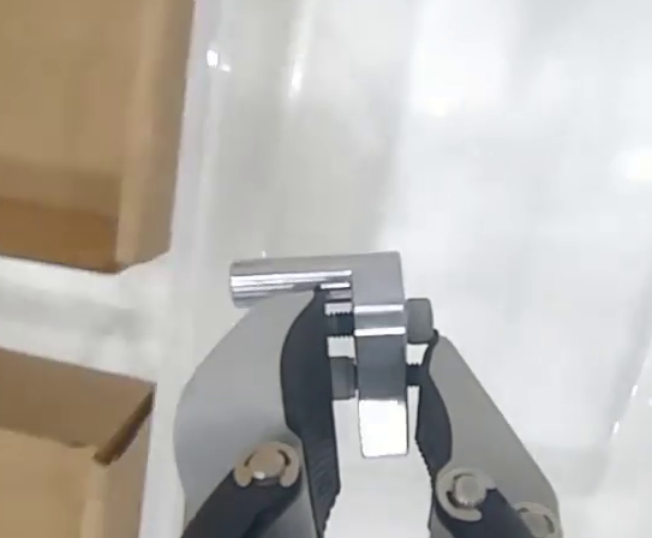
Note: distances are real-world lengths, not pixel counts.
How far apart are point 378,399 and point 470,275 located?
0.119 m

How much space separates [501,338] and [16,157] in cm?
20.6

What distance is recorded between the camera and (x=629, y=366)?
0.245 metres

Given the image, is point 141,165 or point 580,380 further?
point 580,380

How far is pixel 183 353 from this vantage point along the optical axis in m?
0.238

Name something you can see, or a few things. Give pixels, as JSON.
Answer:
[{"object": "clear bin", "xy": [542, 73]}]

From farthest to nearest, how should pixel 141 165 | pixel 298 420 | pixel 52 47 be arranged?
pixel 52 47, pixel 141 165, pixel 298 420

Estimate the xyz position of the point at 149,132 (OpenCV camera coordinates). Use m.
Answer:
(-0.049, -0.037, 0.165)

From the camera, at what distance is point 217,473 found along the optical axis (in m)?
0.096

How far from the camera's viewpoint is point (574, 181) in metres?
0.234

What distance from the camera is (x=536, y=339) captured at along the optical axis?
0.243 meters

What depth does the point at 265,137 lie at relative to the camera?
0.227 m

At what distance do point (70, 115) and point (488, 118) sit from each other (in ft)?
0.522

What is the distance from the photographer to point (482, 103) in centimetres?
22.9

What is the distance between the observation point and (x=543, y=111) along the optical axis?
0.230 meters

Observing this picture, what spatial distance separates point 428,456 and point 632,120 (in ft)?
0.610

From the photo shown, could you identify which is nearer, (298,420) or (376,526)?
(298,420)

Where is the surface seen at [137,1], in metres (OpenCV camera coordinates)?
(-0.066, -0.094, 0.215)
